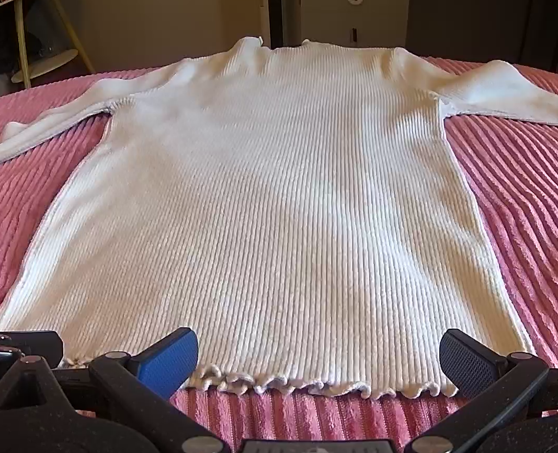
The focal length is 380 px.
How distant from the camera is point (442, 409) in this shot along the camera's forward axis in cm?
17.0

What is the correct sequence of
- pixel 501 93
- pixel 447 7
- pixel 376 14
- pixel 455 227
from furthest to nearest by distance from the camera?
pixel 447 7 → pixel 376 14 → pixel 501 93 → pixel 455 227

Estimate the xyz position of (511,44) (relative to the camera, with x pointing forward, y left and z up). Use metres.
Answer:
(1.652, -1.189, 0.971)

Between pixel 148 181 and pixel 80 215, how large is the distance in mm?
65

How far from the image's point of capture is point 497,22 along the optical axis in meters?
1.585

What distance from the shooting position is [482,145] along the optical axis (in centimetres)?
32.7

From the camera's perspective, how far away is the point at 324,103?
1.310 feet

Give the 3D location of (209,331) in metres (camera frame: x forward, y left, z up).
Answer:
(0.215, 0.039, -0.058)

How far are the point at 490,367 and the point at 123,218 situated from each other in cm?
27.5

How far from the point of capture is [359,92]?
415mm

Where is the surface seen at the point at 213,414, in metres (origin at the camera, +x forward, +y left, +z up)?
(0.180, 0.034, -0.092)

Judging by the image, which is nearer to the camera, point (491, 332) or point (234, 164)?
point (491, 332)

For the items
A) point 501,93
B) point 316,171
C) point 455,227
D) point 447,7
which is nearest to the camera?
point 455,227

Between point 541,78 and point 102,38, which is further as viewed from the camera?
point 102,38

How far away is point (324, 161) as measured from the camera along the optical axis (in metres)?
0.318

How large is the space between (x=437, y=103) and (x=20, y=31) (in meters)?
1.823

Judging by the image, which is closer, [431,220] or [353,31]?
[431,220]

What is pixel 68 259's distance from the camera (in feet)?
0.900

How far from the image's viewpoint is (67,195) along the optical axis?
0.315 metres

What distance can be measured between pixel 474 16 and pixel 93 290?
2.036 m

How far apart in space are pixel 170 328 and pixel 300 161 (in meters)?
0.171

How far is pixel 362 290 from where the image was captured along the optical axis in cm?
22.2

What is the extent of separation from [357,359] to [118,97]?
1.406 feet
